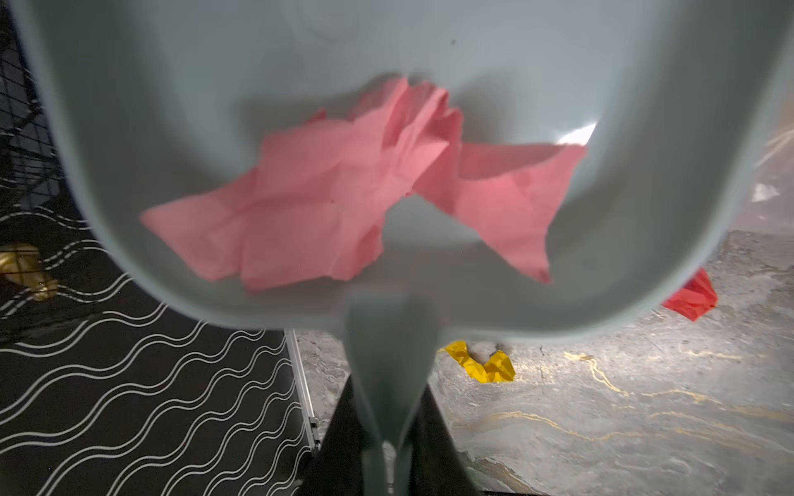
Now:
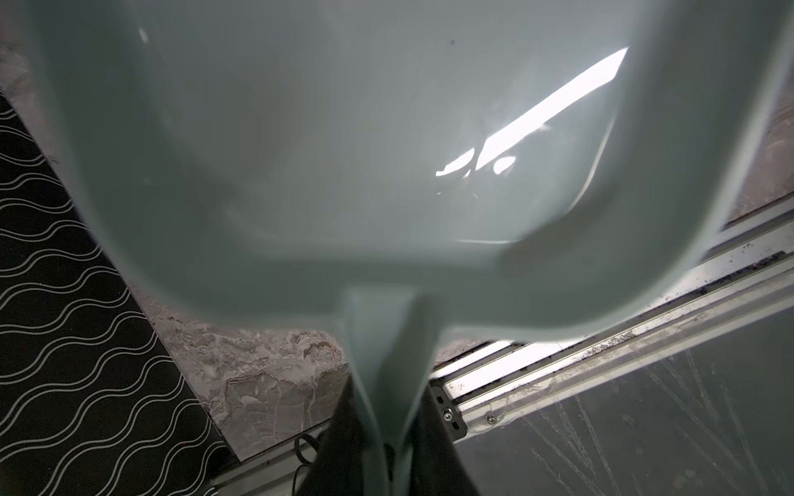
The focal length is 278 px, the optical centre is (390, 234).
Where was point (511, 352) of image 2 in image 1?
out of view
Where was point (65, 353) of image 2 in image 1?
[239, 345]
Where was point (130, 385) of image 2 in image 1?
[267, 381]
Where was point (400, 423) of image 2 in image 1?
on the gripper
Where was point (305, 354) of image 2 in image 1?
hidden
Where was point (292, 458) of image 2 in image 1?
out of view
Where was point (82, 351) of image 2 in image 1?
[247, 345]
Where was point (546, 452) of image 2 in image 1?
out of view
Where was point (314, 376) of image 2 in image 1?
hidden
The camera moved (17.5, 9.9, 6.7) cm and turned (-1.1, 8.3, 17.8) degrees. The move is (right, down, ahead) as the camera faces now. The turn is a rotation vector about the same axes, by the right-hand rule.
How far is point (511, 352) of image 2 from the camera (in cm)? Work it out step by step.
In image 1: out of view, so can't triangulate
Estimated depth ≈ 31.6 cm
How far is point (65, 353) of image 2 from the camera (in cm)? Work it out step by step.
In image 1: (239, 345)
Lens distortion: small
Corrected for the turn = (239, 345) rotated by (1.1, -8.3, -17.8) degrees = (230, 398)
Shift in x = 230 − 65 = 165 px
Pixels from centre = 230 − 390 = -160 px
Depth = (focal length × move right − pixels from centre × move ahead) ÷ shift = (278 × 17.5 − (-160) × 6.7) ÷ 165 = (4865 − (-1072)) ÷ 165 = 5937 ÷ 165 = 36.0 cm
